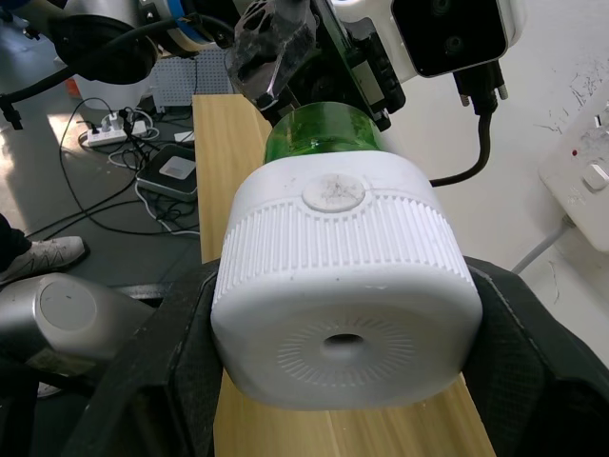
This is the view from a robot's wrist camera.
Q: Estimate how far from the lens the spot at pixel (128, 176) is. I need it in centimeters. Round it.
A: 138 centimeters
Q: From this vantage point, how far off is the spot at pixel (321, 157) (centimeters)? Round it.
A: 8 centimeters
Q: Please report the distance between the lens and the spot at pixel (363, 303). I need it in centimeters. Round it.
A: 7 centimeters
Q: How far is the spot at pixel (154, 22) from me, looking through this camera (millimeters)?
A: 254 millimeters
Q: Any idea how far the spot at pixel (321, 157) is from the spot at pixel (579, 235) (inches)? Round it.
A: 12 inches
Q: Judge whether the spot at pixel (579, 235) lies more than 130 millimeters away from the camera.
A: yep
